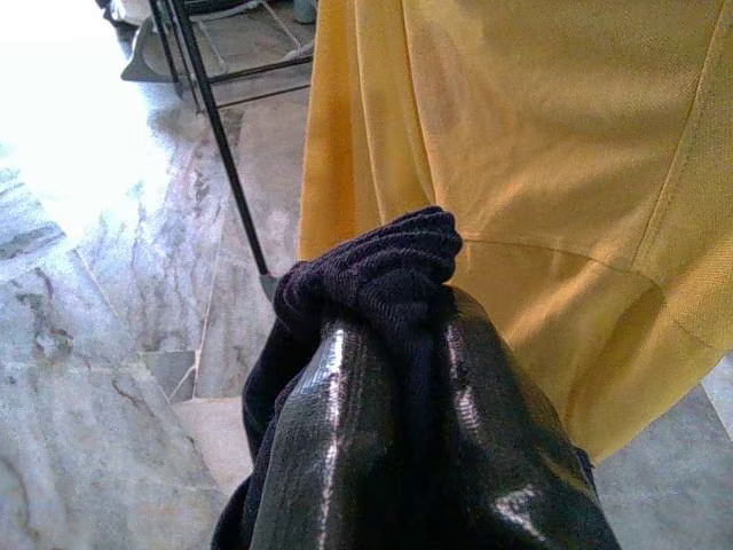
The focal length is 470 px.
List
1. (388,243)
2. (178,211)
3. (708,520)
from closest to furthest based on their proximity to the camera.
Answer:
(388,243) < (708,520) < (178,211)

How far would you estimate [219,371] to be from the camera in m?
0.815

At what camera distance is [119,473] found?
70.6cm

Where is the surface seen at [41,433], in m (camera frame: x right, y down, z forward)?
(-0.527, 0.258, 0.738)

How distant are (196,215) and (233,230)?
0.326 feet

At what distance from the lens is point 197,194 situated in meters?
1.073

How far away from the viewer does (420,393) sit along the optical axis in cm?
6.3

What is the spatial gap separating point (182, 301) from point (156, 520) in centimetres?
38.5

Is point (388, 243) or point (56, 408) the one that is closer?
point (388, 243)

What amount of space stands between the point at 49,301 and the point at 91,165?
1.312 feet

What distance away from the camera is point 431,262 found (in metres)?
0.076

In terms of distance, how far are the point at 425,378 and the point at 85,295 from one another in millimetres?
1006

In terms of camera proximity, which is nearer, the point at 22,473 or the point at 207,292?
the point at 22,473

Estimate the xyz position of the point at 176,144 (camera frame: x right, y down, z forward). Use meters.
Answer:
(-0.492, -0.331, 1.178)

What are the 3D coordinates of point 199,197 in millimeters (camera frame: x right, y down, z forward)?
(-392, -177, 1068)

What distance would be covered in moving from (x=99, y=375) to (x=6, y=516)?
0.742 ft

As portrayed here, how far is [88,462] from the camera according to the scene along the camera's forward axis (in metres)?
0.715

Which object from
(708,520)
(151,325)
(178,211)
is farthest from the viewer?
(178,211)

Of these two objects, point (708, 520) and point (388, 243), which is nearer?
point (388, 243)

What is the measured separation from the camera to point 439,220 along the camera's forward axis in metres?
0.083

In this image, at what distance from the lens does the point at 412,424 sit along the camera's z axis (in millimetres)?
61

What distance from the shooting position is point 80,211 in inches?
40.35

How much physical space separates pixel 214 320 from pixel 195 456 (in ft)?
0.824
